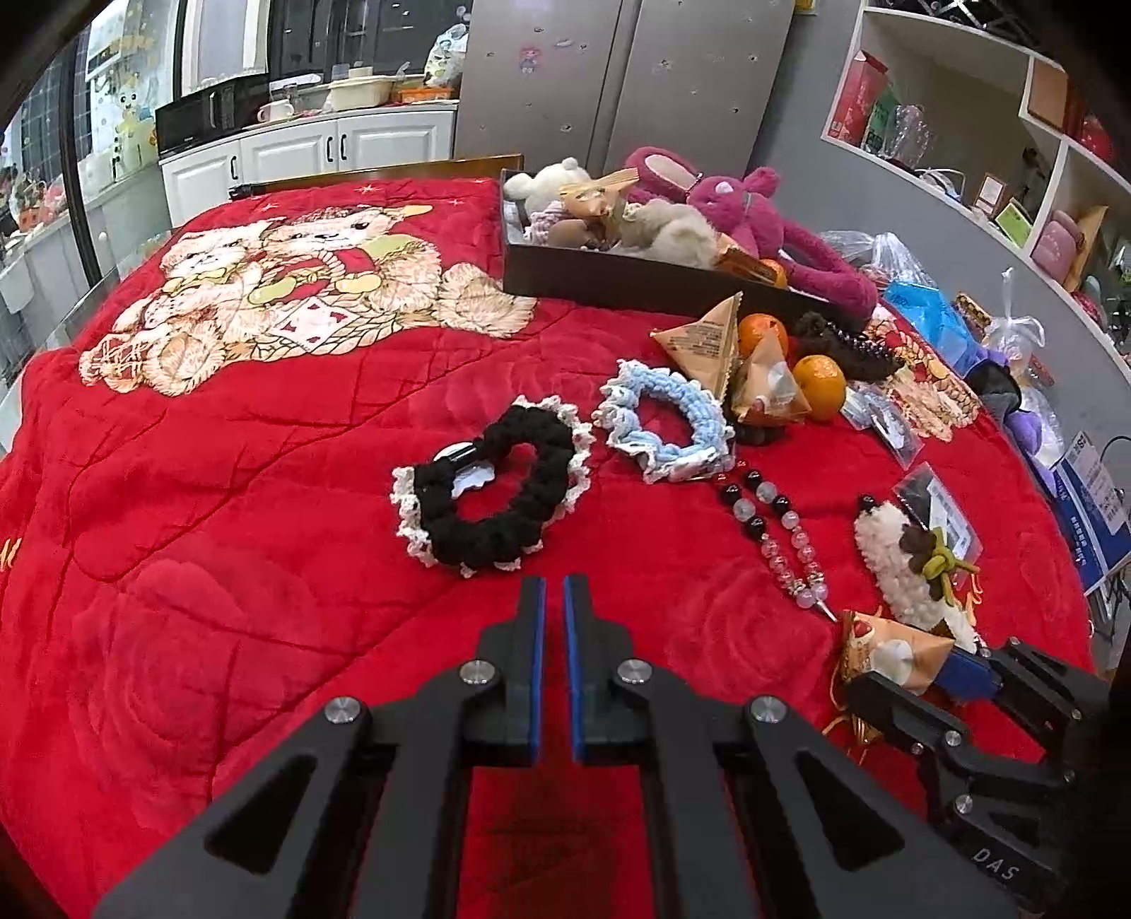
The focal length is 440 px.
Relative to the camera, the black scrunchie at (477, 543) sits at a depth of 13.1 cm.
The span of the black scrunchie at (477, 543) from edge to edge is 5.5 cm.
The distance separating the red quilt at (210, 572) and the fridge at (579, 100) is roughly 132.2 cm.
